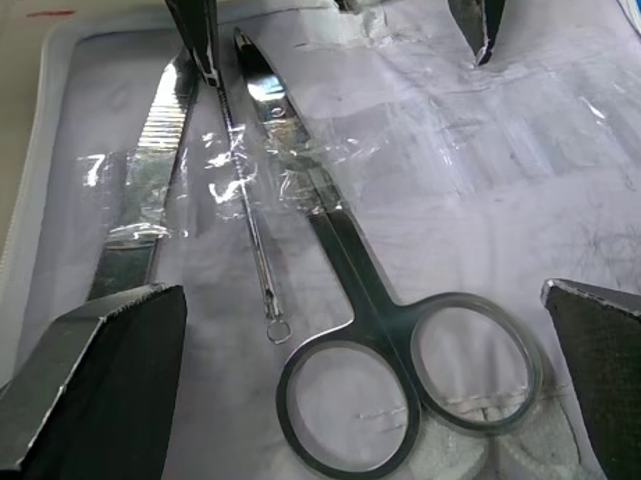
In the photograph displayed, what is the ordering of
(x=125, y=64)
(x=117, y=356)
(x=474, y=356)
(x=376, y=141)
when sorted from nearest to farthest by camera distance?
(x=117, y=356) → (x=474, y=356) → (x=376, y=141) → (x=125, y=64)

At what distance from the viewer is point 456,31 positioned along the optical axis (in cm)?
17.4

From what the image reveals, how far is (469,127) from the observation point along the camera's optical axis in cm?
14.4

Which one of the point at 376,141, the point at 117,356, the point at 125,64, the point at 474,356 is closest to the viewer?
the point at 117,356

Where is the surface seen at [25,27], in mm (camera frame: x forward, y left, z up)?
(189, 102, 73)

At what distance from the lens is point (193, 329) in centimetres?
10.8

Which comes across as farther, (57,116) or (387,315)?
(57,116)

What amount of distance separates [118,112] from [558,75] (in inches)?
4.81

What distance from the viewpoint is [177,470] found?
91 millimetres

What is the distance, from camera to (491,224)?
0.123 m

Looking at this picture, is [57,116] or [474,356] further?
[57,116]

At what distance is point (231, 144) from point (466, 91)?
0.066m

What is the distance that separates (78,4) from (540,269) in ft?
0.592

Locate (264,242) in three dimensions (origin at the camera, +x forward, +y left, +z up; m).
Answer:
(0.121, 0.012, -0.001)

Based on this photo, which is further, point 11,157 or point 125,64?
point 125,64

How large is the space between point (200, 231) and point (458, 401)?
65 mm

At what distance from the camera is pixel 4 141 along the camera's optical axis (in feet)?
0.488

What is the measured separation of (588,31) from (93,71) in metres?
0.149

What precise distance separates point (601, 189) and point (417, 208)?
4.3cm

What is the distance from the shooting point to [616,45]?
0.165m

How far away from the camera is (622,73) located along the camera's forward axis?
6.14 inches

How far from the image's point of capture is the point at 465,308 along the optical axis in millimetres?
110

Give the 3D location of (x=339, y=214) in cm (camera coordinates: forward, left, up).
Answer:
(12.5, -0.4, 0.6)
